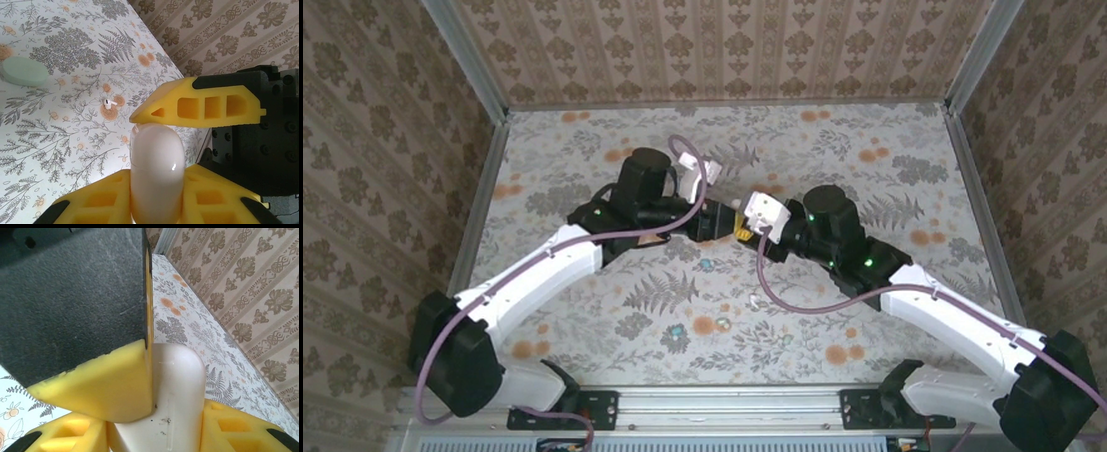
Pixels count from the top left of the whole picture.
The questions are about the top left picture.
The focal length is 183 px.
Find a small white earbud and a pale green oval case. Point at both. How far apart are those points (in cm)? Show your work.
Small white earbud: at (108, 103), depth ≈ 38.2 cm
Pale green oval case: at (25, 71), depth ≈ 27.6 cm
Offset across the image ≈ 11.4 cm
Depth offset = 38.2 - 27.6 = 10.6 cm
Distance = sqrt(offset across the image^2 + depth offset^2) = sqrt(11.4^2 + 10.6^2) = 15.6 cm
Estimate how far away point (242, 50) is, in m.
0.57
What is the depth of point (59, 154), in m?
0.29
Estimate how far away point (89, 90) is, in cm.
36.8
